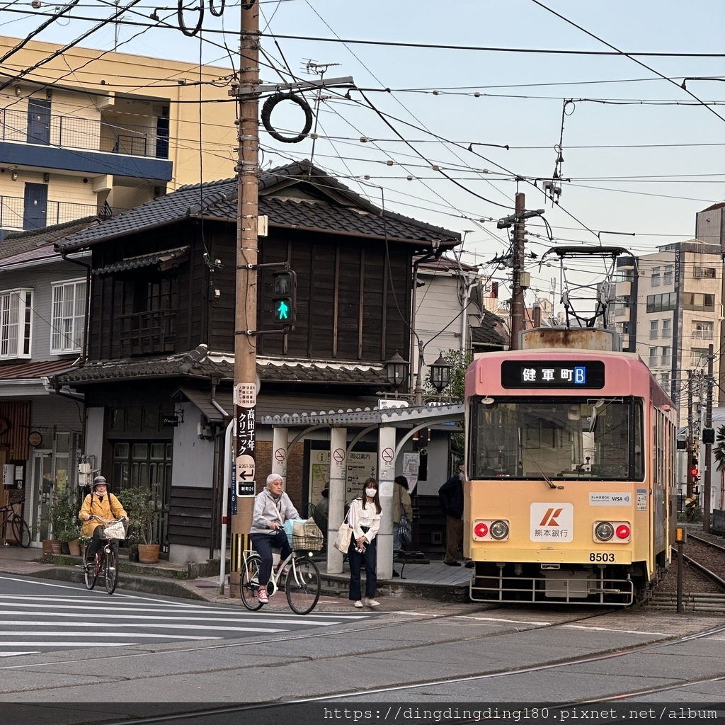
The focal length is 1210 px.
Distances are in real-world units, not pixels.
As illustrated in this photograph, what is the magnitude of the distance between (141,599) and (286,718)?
11045 mm

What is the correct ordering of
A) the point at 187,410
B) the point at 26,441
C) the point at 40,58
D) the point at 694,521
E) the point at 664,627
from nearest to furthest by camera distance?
1. the point at 664,627
2. the point at 187,410
3. the point at 26,441
4. the point at 40,58
5. the point at 694,521

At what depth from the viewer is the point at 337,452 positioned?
19.9 metres

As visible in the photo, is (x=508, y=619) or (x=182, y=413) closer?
(x=508, y=619)

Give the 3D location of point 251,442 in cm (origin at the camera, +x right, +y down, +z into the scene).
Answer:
(-162, 117, 1778)

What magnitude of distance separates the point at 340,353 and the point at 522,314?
4170mm

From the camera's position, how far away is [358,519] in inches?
666

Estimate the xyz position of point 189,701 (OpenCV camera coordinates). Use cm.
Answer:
(-129, 252, 903)

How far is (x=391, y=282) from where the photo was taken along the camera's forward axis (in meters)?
28.0

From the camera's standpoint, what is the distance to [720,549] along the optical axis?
32.8 metres

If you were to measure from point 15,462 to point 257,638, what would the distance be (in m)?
22.1

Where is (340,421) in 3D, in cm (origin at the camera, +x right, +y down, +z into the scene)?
(-36, 96, 1967)

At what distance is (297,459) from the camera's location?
25.5m

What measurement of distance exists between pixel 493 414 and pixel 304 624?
3.75 m

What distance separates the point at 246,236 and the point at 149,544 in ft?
32.3

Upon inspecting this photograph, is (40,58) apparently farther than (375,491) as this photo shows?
Yes

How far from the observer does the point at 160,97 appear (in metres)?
51.9

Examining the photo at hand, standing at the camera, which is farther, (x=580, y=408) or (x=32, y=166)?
(x=32, y=166)

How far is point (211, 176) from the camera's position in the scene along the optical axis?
5294 cm

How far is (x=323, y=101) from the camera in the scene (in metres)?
18.7

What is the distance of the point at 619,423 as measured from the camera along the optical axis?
16.0 m

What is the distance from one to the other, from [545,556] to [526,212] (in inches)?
485

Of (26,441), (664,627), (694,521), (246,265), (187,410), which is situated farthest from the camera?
(694,521)
